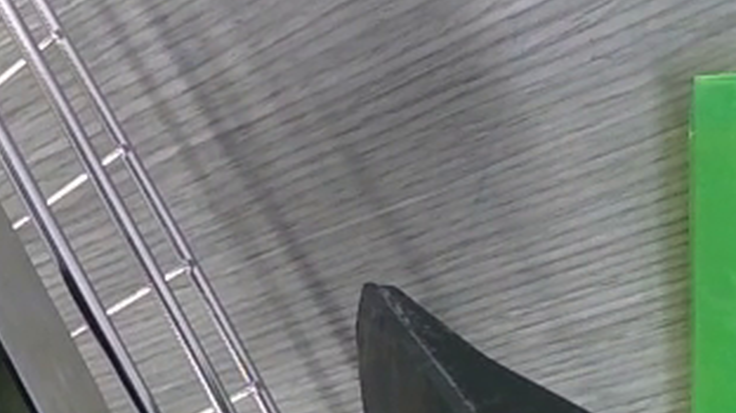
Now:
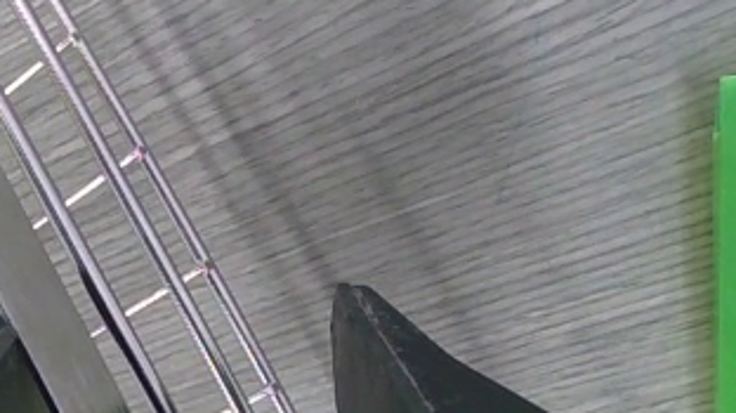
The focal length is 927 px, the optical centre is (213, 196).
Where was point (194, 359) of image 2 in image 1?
[177, 360]
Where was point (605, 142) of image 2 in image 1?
[582, 142]
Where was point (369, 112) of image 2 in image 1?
[349, 112]
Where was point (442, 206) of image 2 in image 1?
[422, 206]
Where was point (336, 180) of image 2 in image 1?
[316, 180]
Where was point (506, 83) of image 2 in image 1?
[484, 83]
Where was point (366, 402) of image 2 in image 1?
on the gripper
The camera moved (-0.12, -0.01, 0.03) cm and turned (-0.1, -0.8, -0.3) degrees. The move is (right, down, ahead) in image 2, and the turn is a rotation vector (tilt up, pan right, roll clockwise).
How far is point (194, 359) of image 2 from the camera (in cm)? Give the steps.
In image 1: (177, 360)
Lens distortion: small
With the camera's turn undone = (177, 360) rotated by (0.1, 0.8, 0.3) degrees = (189, 358)
Shift in x = 189 - 194 = -5 px, too small to triangulate
Depth ≈ 23.0 cm
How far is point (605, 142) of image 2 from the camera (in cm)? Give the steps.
In image 1: (582, 142)
Lens distortion: small
With the camera's turn undone = (582, 142) rotated by (0.1, 0.8, 0.3) degrees = (597, 142)
Shift in x = 597 - 605 = -8 px, too small to triangulate
Depth ≈ 18.7 cm
